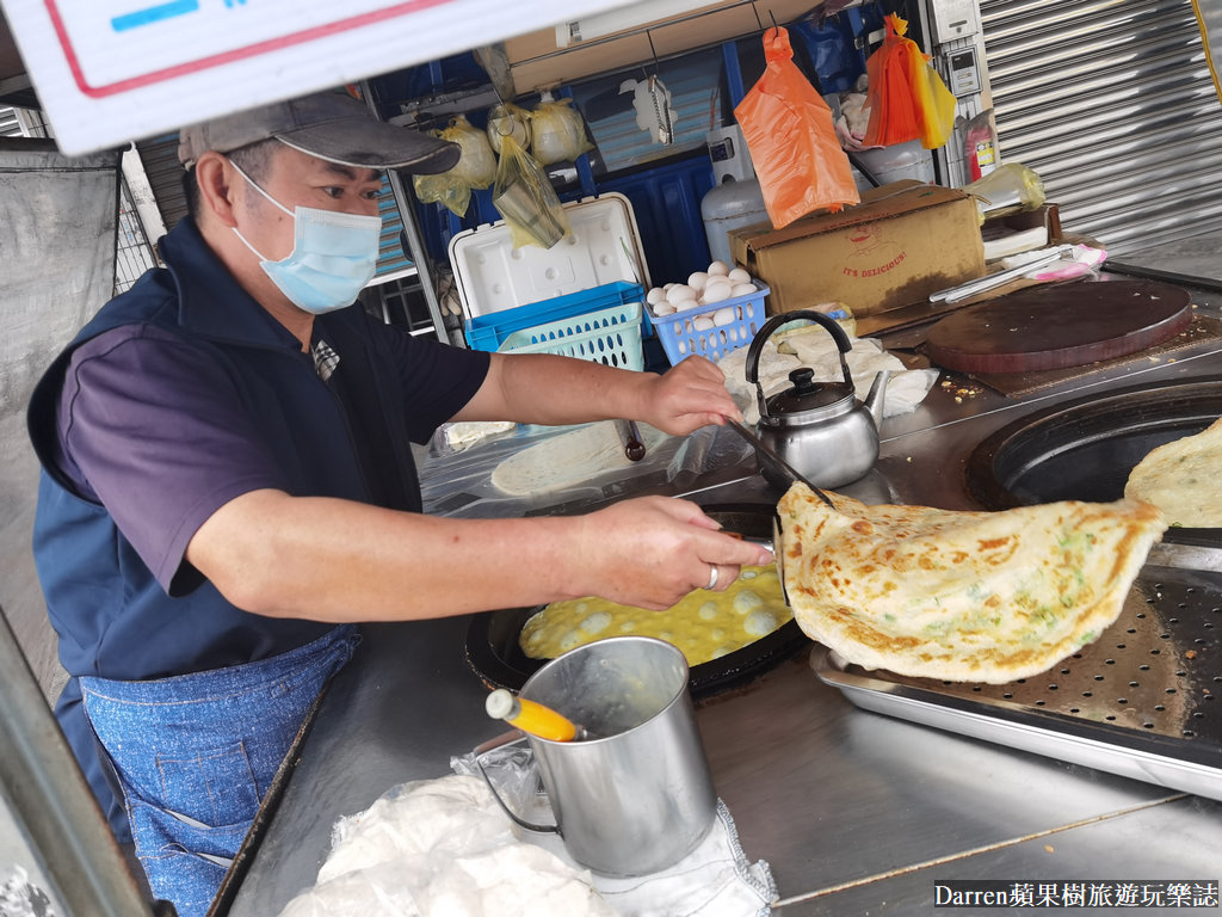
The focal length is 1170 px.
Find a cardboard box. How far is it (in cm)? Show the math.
Pixel: (869, 250)
Opposite edges: (747, 269), (979, 233)
Apparent size = sqrt((979 - 747)^2 + (269 - 233)^2) = 235 px
Real size ≈ 38.6 cm
Depth = focal length * real size / apparent size = 1170 * 38.6 / 235 = 192.2 cm
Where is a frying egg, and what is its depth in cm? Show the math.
Pixel: (673, 625)
Opposite edges: (519, 638), (788, 608)
Apparent size = sqrt((788 - 519)^2 + (638 - 608)^2) = 271 px
Real size ≈ 26.7 cm
Depth = focal length * real size / apparent size = 1170 * 26.7 / 271 = 115.3 cm
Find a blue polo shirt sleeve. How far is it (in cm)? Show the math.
Pixel: (158, 441)
Opposite edges: (104, 336), (202, 523)
Apparent size = sqrt((202 - 104)^2 + (523 - 336)^2) = 211 px
Real size ≈ 17.7 cm
Depth = focal length * real size / apparent size = 1170 * 17.7 / 211 = 98.1 cm
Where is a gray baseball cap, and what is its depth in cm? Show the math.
Pixel: (322, 136)
Opposite edges: (184, 129), (460, 148)
Apparent size = sqrt((460 - 184)^2 + (148 - 129)^2) = 277 px
Real size ≈ 26.0 cm
Depth = focal length * real size / apparent size = 1170 * 26.0 / 277 = 109.8 cm
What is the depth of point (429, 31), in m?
0.589
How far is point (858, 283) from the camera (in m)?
1.935
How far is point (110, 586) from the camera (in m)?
1.165
